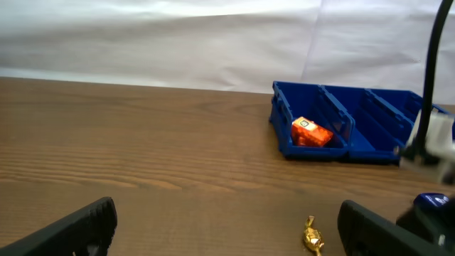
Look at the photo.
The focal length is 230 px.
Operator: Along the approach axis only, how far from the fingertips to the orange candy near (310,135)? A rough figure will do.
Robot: 27cm
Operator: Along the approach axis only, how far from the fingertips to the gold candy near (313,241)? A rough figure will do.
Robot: 11cm
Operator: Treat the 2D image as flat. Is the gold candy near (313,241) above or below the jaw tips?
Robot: below
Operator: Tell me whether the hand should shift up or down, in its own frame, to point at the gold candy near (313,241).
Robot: down
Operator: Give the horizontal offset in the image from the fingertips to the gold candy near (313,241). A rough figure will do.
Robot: 10cm to the right
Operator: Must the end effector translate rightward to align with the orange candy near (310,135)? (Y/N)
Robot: Y
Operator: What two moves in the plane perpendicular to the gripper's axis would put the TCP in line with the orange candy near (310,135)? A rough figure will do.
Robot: 13cm to the right, 11cm down
